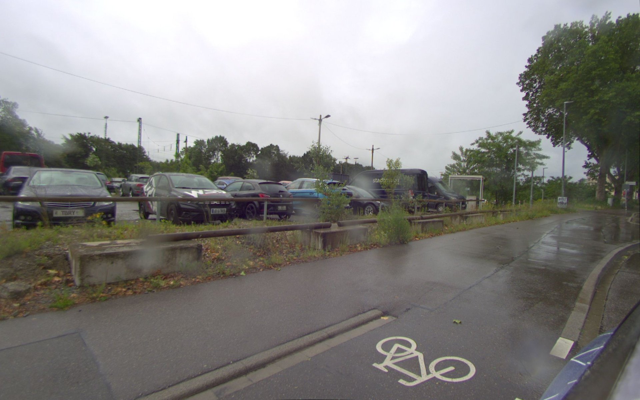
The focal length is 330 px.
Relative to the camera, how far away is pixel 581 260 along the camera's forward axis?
22.7ft

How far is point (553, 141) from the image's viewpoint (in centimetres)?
4775

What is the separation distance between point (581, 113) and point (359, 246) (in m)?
43.6

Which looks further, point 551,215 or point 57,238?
point 551,215

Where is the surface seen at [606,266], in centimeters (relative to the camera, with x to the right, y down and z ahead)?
(572, 133, 650)

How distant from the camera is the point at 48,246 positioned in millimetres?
4664

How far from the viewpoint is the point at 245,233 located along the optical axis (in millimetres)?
6245

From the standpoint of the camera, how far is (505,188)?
28008 millimetres

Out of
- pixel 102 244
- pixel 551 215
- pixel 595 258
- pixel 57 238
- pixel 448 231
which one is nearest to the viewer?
pixel 102 244

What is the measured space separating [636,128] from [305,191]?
42230mm

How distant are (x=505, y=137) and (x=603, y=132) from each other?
25041 millimetres

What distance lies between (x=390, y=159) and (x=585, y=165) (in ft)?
148

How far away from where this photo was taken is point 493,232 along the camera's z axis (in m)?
10.9

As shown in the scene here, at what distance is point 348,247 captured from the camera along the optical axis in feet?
24.2

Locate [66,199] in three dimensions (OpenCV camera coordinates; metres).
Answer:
(-4.76, 0.06, 6.32)

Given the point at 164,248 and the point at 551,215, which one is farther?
the point at 551,215

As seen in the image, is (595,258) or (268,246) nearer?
(268,246)

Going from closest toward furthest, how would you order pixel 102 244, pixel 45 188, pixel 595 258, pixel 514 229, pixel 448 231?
pixel 102 244 → pixel 45 188 → pixel 595 258 → pixel 448 231 → pixel 514 229

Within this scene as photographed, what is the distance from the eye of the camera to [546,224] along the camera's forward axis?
1443 centimetres

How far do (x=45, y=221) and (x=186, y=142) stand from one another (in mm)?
39478

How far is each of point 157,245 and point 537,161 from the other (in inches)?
1223

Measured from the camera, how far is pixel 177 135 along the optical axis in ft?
193

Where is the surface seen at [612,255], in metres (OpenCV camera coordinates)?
(7.11, 1.35, 7.92)
